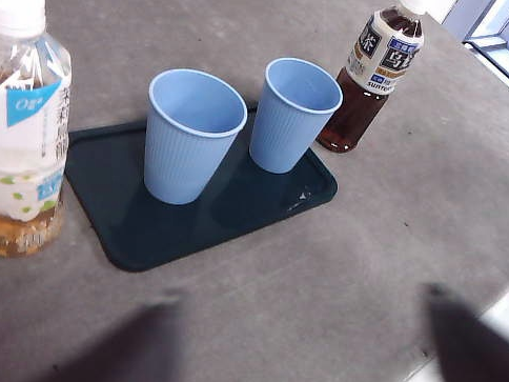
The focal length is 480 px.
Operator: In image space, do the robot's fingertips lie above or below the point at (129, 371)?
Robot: Above
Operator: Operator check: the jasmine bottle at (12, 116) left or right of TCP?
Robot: Left
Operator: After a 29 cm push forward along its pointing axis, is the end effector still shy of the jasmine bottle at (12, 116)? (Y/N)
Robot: N
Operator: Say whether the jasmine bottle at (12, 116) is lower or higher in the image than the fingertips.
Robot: Higher
